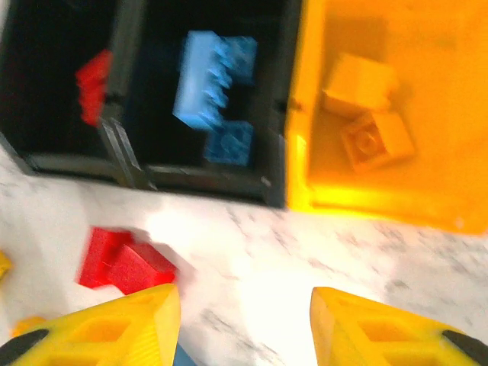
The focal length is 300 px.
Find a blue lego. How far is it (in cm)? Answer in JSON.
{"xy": [229, 141], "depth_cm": 24.4}
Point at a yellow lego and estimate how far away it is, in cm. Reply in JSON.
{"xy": [361, 84], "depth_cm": 20.7}
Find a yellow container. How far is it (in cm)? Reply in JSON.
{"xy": [431, 182], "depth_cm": 21.6}
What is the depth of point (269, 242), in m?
0.241
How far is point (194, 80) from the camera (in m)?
0.213
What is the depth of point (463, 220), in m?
0.179
